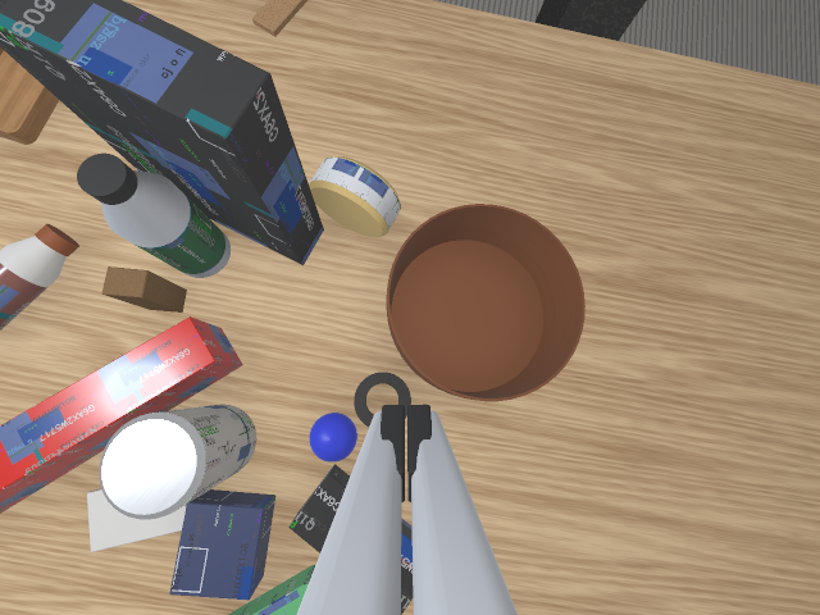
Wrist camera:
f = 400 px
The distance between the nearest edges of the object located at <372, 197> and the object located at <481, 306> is 0.026m.
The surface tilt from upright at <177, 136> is 0°.
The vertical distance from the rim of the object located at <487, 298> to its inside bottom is 0.074m.
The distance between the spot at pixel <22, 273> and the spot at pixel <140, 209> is 0.172m.
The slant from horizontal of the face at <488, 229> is 86°.
